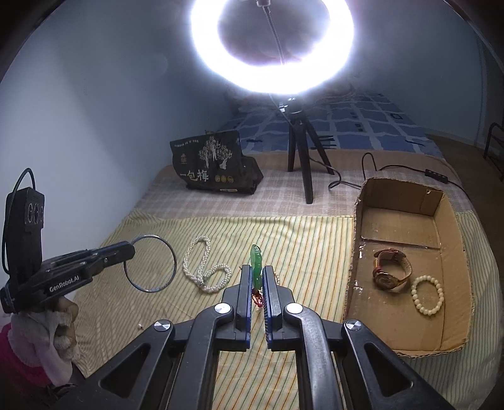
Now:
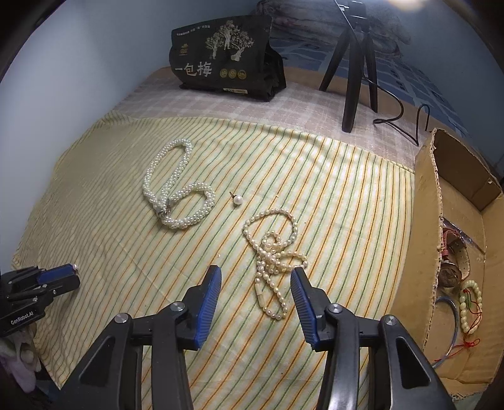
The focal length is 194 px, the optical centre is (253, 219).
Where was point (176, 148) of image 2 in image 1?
[199, 242]
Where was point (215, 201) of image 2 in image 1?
[232, 273]
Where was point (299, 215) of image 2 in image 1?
[279, 272]
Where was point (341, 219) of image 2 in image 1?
[305, 268]
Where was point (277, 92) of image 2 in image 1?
[257, 184]
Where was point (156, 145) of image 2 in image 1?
[184, 241]
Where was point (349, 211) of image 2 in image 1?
[309, 262]
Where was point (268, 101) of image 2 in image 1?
[252, 194]
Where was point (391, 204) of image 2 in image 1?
[340, 248]
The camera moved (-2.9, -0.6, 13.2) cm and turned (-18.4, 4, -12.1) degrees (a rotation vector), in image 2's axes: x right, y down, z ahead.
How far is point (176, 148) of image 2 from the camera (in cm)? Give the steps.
Same point in image 1: (199, 242)
Lens distortion: too large to triangulate
Depth by eye ≈ 22.5 cm
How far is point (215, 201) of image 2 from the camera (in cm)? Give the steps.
Same point in image 1: (232, 273)
Lens distortion: small
Without the rotation = (232, 273) rotated by (18.4, -4, 12.1) degrees = (215, 203)
Parallax in y = 203 - 201 = 2 px, too small to triangulate
Depth by eye ≈ 18.0 cm
